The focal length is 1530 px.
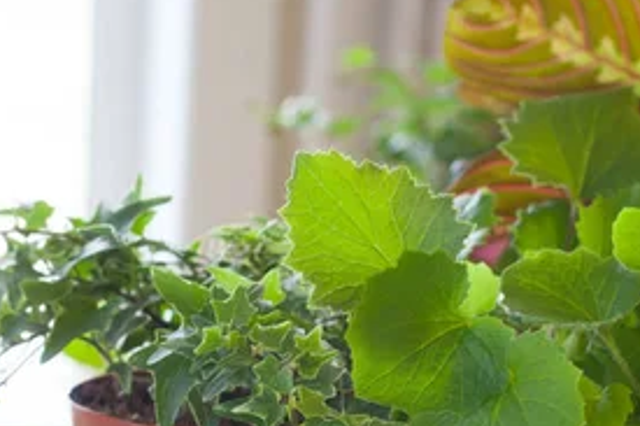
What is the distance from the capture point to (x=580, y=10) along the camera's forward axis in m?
0.78

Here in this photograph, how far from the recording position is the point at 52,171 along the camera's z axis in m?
1.51

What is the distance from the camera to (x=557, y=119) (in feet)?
2.16

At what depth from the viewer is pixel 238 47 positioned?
5.21 feet

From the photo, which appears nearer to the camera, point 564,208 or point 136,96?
point 564,208

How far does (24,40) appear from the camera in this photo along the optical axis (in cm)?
142

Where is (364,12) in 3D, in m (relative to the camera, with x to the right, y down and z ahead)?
(0.05, -0.25, 1.91)

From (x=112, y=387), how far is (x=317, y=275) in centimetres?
19

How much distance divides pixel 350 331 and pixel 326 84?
1323 mm

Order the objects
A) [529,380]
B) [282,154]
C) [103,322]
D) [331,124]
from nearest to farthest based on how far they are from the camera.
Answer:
[529,380] → [103,322] → [331,124] → [282,154]

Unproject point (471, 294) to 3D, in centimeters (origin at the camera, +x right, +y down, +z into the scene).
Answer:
(5, 3, 53)

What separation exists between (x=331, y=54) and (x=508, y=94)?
1.02 m

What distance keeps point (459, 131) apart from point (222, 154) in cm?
55

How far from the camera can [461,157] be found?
1.06 metres

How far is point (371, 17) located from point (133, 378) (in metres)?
1.33

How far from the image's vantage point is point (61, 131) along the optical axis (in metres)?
1.53

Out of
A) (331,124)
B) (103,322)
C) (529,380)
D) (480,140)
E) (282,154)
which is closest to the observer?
(529,380)

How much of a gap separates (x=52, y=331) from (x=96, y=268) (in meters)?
0.04

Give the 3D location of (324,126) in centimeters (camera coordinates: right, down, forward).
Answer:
(0, -8, 140)

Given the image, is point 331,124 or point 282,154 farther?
point 282,154

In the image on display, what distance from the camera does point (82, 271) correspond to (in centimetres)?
63

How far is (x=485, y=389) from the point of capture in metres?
0.50
